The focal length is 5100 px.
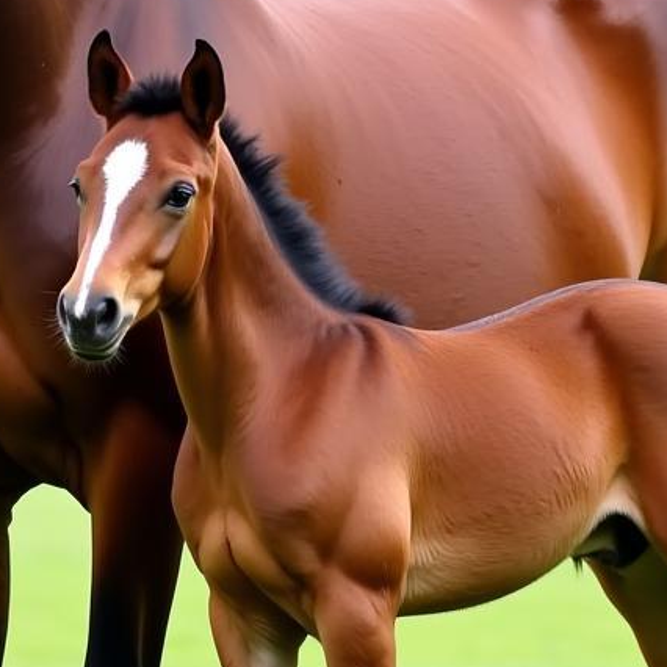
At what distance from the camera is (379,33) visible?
13300mm

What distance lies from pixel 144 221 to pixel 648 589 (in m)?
2.73

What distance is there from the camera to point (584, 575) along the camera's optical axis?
1738 inches

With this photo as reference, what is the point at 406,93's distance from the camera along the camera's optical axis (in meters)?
13.0

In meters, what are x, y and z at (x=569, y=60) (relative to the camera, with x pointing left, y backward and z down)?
(-0.66, -14.19, -0.76)

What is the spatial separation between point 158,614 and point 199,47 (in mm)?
1661

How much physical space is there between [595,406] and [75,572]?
82.8 ft

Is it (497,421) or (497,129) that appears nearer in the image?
(497,421)

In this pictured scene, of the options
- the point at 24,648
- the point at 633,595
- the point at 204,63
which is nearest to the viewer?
the point at 204,63

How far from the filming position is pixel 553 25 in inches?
565

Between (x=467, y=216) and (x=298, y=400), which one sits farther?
(x=467, y=216)

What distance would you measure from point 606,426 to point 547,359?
0.67ft

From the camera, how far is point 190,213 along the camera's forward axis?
1052 centimetres

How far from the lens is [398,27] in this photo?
13441mm

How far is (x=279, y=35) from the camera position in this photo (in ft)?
40.8

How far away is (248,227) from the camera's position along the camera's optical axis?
1099 cm

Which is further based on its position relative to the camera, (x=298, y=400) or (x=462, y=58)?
(x=462, y=58)

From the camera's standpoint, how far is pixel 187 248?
1056 cm

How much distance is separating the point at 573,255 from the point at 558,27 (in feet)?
3.96

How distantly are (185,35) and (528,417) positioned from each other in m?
1.36

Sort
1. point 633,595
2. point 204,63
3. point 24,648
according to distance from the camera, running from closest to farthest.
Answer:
point 204,63, point 633,595, point 24,648

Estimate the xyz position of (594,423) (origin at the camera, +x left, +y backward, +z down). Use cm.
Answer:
(-58, -1141, 20)

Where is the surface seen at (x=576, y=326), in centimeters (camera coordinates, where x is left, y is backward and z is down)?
(-55, -1156, -2)
